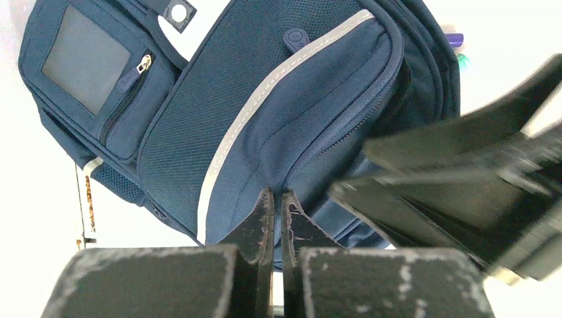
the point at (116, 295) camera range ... 0.031 meters
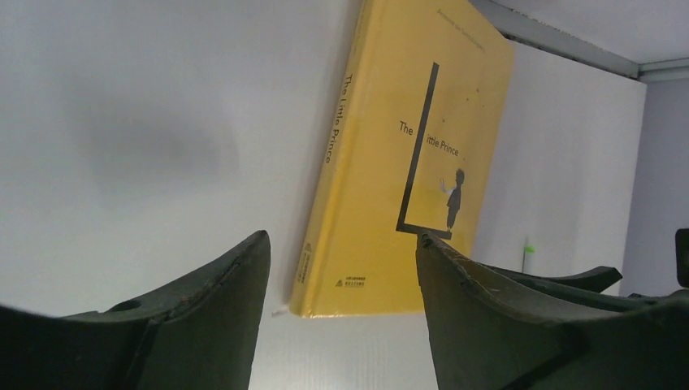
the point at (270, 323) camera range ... 0.182 meters
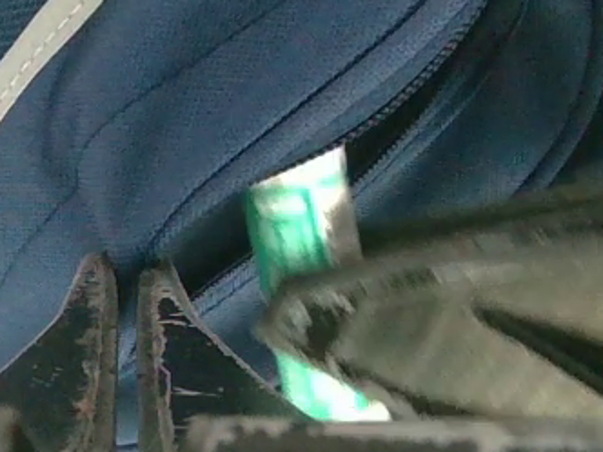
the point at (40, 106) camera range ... 0.162 meters
